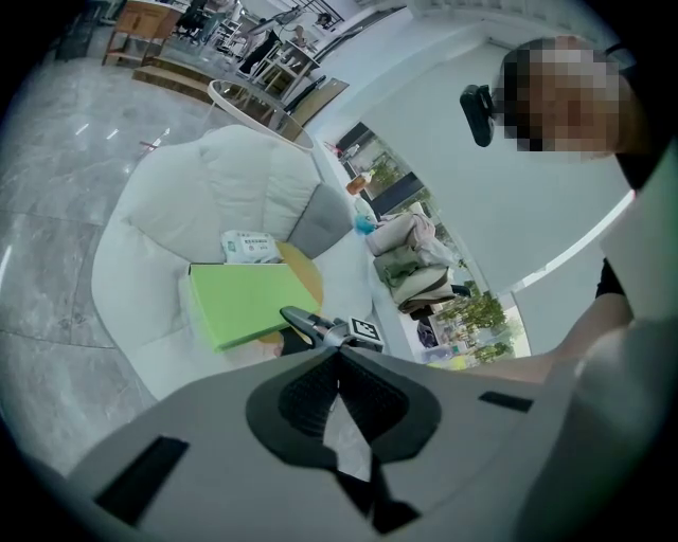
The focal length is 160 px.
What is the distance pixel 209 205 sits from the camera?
33.9cm

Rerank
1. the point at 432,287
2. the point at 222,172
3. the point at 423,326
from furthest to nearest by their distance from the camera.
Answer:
the point at 423,326
the point at 432,287
the point at 222,172

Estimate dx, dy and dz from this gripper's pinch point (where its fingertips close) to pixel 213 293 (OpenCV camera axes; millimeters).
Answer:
(-220, -14, 120)

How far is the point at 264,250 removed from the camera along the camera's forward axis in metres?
0.49

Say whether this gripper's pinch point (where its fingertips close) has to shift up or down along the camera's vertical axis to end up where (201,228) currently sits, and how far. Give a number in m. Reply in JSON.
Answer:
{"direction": "up", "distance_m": 0.160}

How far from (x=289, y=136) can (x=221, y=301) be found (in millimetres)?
1086

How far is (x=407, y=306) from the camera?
63.9cm

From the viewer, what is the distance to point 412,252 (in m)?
0.60

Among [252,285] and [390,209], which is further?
[390,209]

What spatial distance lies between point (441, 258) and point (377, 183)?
3.628ft

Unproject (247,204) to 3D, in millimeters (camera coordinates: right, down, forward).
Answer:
(-292, -211, 453)

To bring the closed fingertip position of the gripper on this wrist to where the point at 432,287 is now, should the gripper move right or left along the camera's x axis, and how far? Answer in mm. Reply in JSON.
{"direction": "right", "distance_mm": 354}

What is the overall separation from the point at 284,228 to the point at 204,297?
1.476 feet

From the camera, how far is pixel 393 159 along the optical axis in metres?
1.29

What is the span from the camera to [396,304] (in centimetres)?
66.7

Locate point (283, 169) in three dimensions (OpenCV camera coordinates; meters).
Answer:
(-0.199, -0.364, 0.506)

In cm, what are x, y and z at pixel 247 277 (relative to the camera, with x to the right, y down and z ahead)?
(-19.0, 1.6, 30.7)

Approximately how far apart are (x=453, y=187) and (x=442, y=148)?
0.968 feet

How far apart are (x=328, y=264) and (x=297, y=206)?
0.27 metres

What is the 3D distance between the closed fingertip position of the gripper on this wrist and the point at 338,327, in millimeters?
150

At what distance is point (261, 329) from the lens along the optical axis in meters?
0.24

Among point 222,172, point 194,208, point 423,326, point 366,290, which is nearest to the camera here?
point 194,208

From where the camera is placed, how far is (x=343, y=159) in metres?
1.32

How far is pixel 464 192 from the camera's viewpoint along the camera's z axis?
666mm

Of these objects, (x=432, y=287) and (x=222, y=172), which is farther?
(x=432, y=287)

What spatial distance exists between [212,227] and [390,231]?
659 mm

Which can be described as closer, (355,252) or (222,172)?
(222,172)
